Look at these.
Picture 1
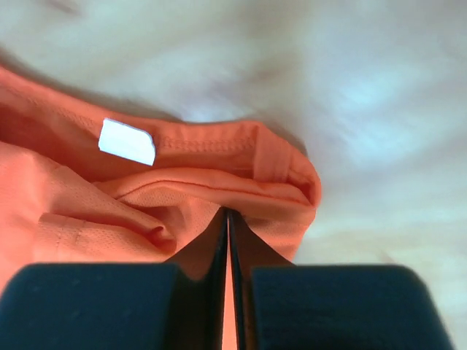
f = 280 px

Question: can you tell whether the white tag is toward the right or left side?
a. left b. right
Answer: a

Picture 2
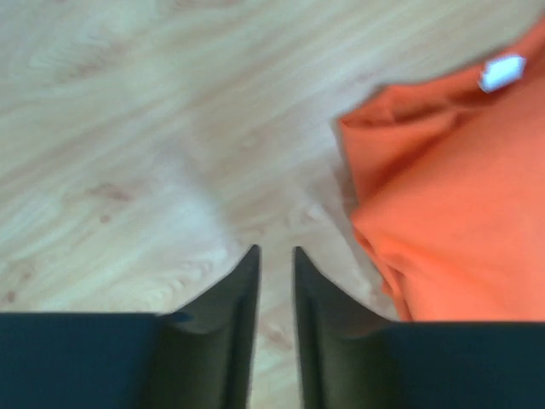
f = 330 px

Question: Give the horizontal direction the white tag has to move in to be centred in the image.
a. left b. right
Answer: a

